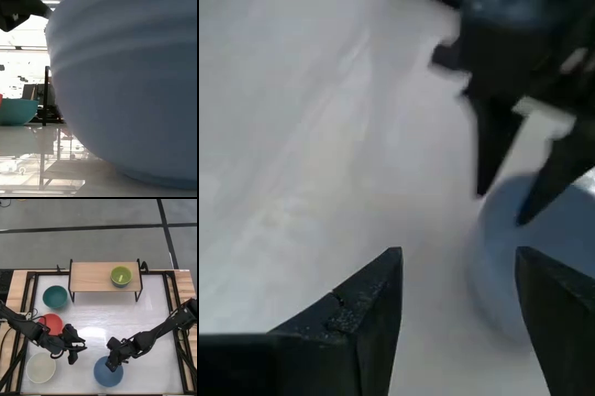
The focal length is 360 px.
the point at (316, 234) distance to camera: 12.2 inches.
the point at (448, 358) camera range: 11.2 inches.
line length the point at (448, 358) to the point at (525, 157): 10.6 inches.
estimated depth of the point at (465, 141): 16.7 inches.
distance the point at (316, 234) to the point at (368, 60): 9.7 inches.
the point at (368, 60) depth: 17.6 inches.
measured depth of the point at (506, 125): 10.1 inches.
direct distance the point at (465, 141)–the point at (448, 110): 1.9 inches.
